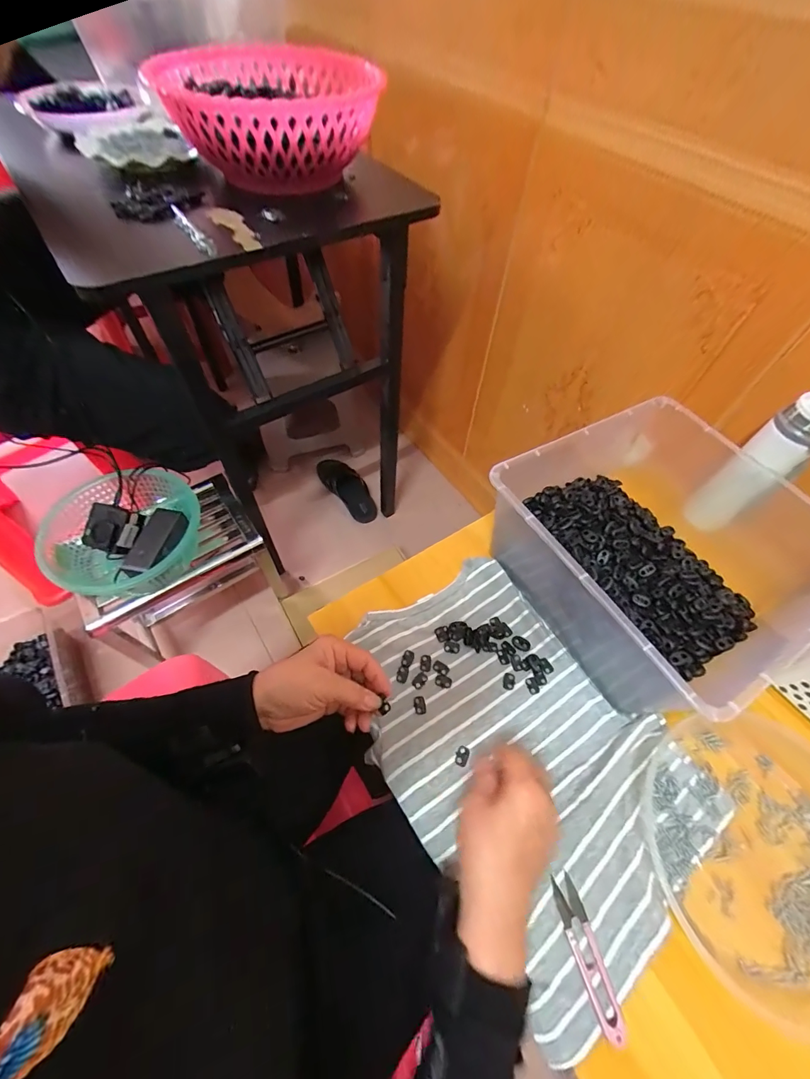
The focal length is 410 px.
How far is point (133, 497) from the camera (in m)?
0.667
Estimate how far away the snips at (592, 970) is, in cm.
34.1
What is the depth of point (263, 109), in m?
0.510
